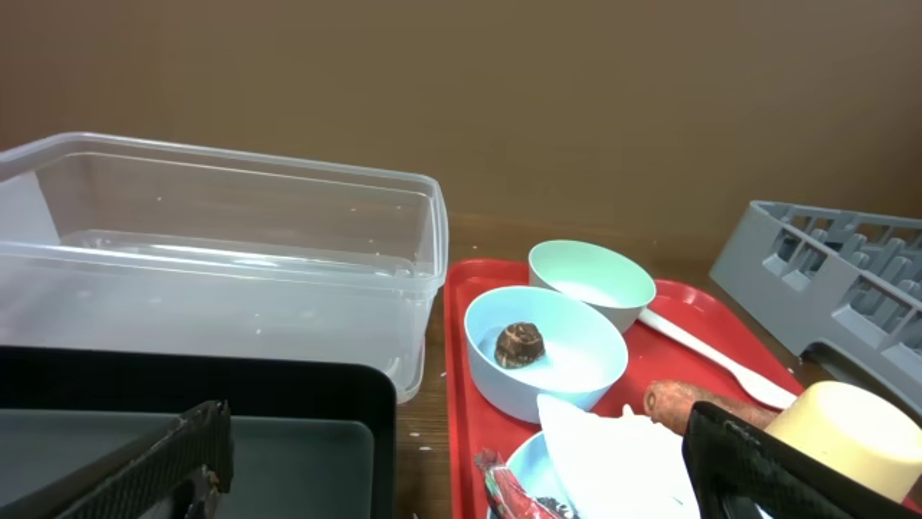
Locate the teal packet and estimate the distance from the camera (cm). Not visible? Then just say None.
None

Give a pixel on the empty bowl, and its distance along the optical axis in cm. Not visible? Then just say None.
[591, 281], 47.5 cm

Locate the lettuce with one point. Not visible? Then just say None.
None

